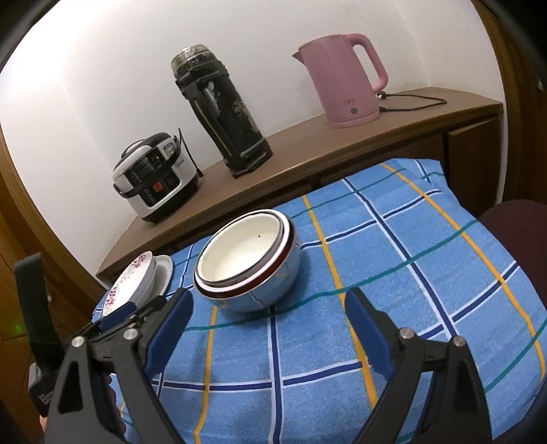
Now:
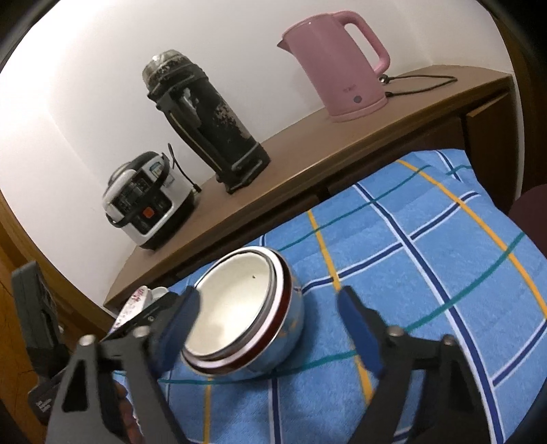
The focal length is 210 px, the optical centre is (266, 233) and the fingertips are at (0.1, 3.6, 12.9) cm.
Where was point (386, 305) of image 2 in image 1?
[362, 260]
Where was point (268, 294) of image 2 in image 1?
[274, 243]
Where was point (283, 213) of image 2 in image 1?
[280, 197]
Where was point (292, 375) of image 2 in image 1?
[288, 312]
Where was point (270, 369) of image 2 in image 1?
[270, 305]
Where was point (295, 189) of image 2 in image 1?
[293, 178]
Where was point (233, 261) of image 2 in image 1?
[246, 220]
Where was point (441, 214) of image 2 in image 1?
[409, 203]
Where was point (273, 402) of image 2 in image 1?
[272, 336]
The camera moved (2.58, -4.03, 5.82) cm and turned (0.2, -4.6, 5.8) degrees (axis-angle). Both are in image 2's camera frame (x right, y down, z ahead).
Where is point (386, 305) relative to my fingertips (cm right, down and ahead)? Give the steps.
Same point in image 1: (362, 260)
Lens distortion: too large to triangulate
Depth ≈ 14.3 cm
Right of the camera ≈ 9.7 cm
Down from the camera ≈ 5.8 cm
From the fingertips = (right, down, depth) - fingertips = (9.7, 5.8, 14.3) - (0.1, 3.6, 12.9) = (9.6, 2.2, 1.4) cm
If I closed now, would that point be between the fingertips? no
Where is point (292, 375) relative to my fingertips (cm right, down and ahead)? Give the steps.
Same point in image 1: (288, 312)
Lens distortion: too large to triangulate
Depth ≈ 14.4 cm
Right of the camera ≈ 2.1 cm
Down from the camera ≈ 11.8 cm
From the fingertips = (right, down, depth) - fingertips = (2.1, 11.8, 14.4) - (0.1, 3.6, 12.9) = (2.0, 8.2, 1.5) cm
If I closed now, would that point be between the fingertips? no
